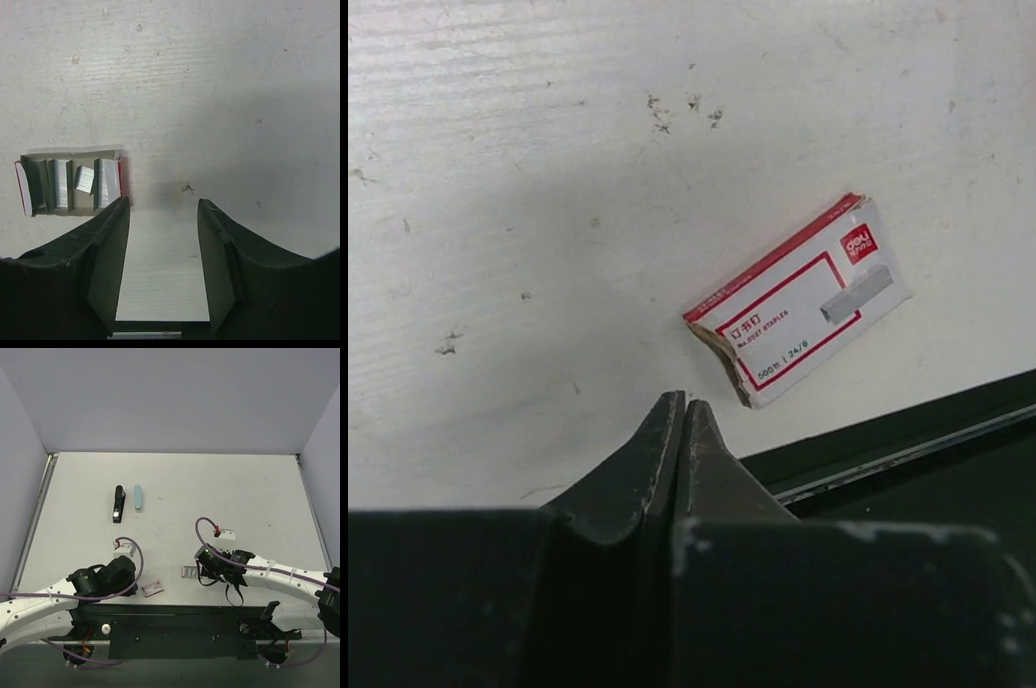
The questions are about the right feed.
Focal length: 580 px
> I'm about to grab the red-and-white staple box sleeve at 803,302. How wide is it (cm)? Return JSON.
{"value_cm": 4.0}
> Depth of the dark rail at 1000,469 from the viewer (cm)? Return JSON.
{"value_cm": 24.7}
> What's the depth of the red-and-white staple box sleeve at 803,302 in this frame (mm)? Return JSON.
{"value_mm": 179}
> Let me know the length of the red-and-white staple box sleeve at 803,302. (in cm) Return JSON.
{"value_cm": 6.3}
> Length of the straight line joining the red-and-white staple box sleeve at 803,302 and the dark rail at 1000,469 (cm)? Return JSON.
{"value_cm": 13.7}
